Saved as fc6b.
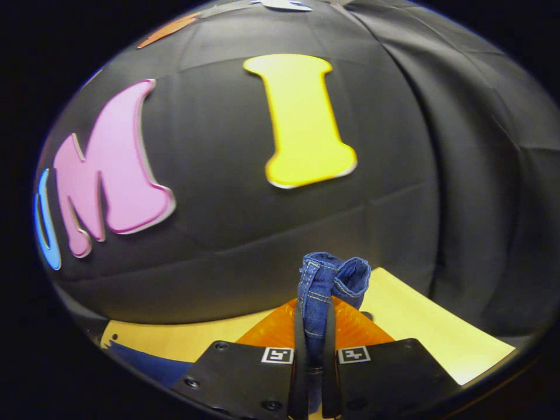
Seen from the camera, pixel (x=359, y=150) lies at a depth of 0.320 m.
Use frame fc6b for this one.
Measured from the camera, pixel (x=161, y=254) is 0.298 m away.
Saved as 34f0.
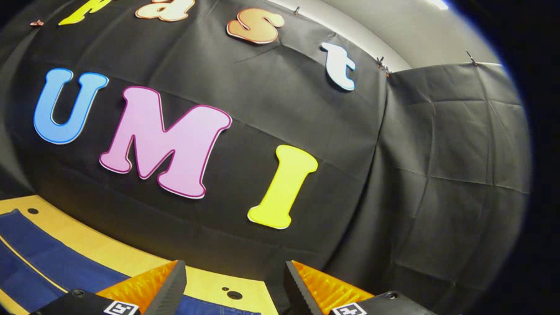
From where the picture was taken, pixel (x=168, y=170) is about 0.496 m away.
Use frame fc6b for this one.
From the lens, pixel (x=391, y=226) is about 0.393 m away.
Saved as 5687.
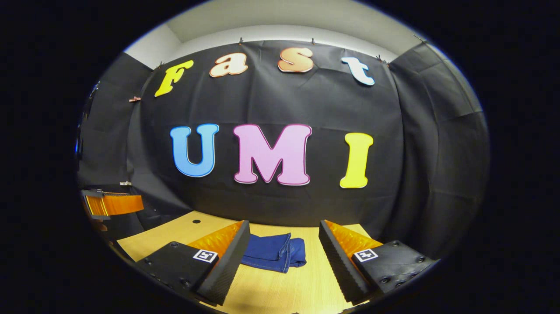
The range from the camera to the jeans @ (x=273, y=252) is 0.464 m.
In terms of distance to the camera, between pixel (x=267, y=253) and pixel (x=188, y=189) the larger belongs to pixel (x=188, y=189).
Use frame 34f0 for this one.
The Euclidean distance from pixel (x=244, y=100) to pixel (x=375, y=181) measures 0.622 m.
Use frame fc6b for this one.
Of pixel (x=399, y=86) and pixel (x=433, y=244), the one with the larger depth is pixel (x=433, y=244).
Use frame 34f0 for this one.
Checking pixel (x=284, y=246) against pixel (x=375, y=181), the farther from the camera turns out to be pixel (x=375, y=181).
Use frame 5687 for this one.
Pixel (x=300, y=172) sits 0.651 m from the camera.
